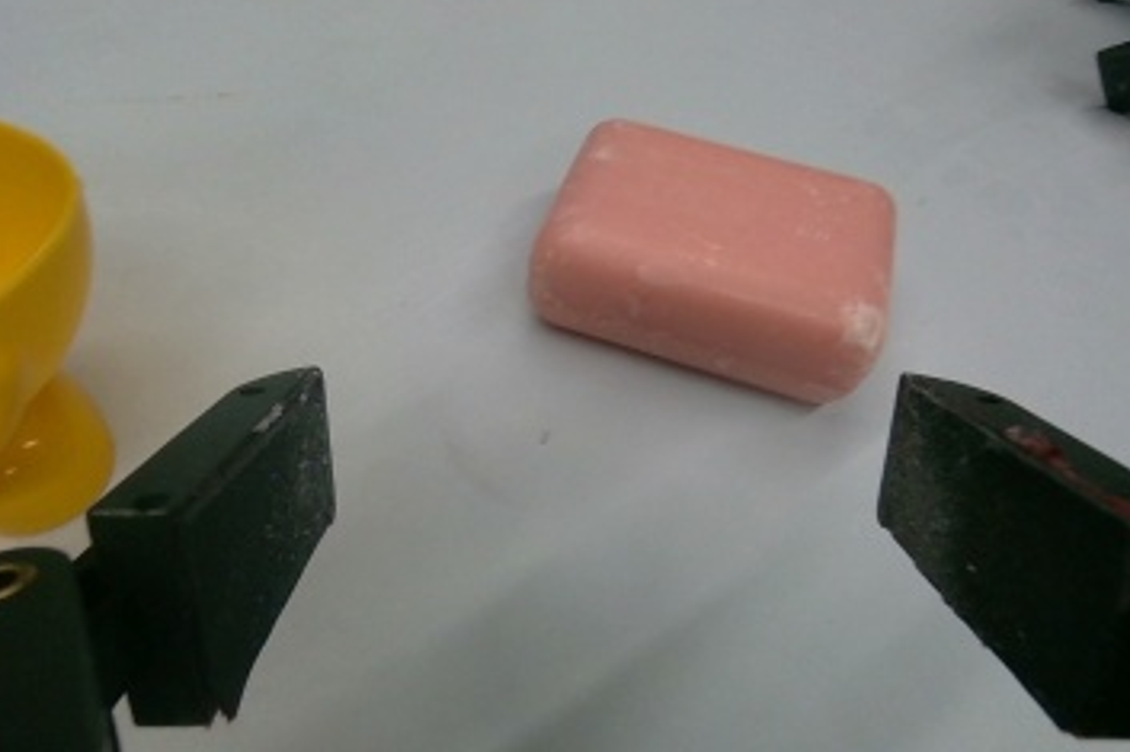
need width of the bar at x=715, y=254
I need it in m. 0.074m
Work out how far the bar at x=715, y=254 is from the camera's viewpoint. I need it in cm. 14.7cm
